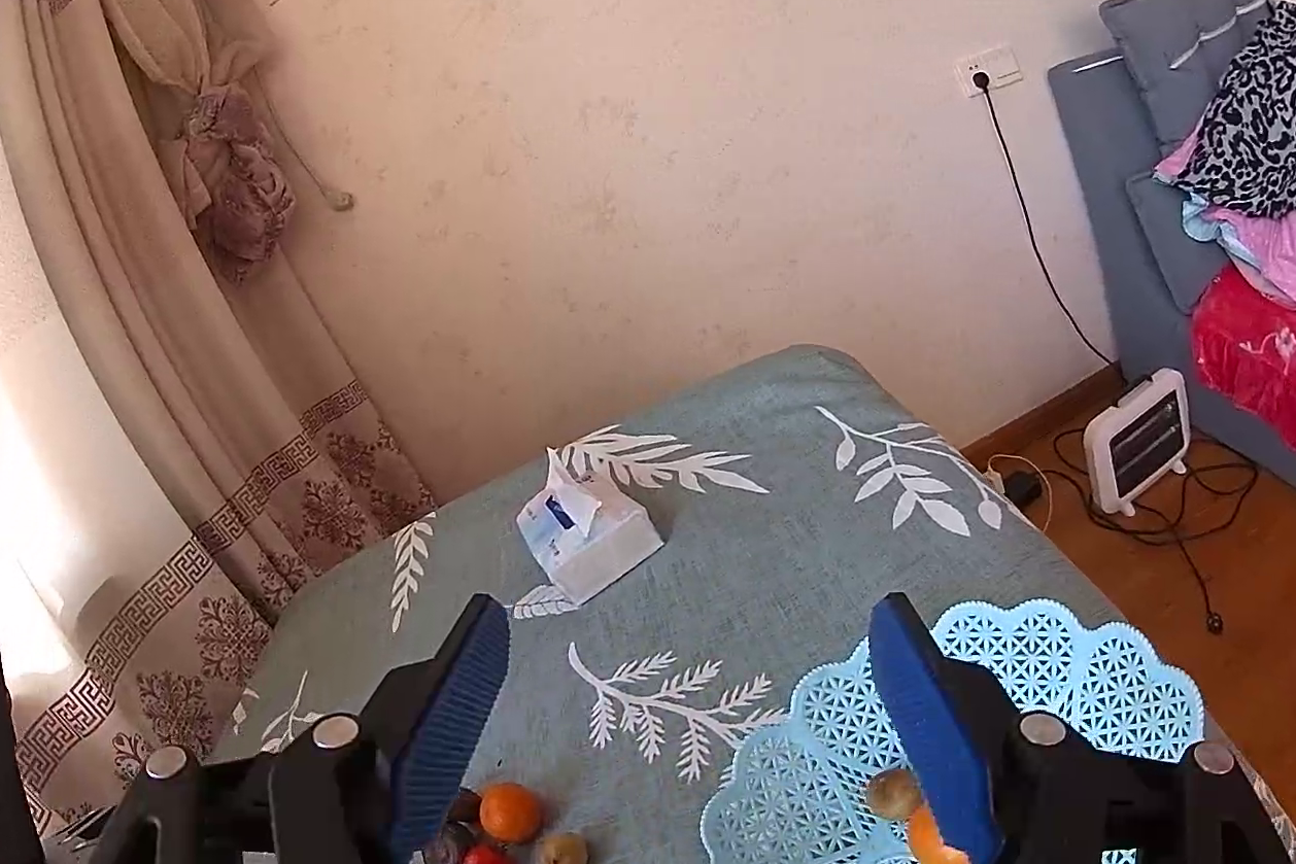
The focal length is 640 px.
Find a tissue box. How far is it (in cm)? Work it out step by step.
Location: (584, 532)
Opposite edges: (532, 553), (619, 489)
Apparent size = sqrt((619 - 532)^2 + (553 - 489)^2) = 108 px
Real size: about 9.2 cm
Distance = focal length * real size / apparent size = 640 * 9.2 / 108 = 54.5 cm
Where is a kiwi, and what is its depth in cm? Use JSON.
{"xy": [893, 793], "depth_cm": 24.5}
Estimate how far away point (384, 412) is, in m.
1.299
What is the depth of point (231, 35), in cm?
86.8
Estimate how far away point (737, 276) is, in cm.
127.3
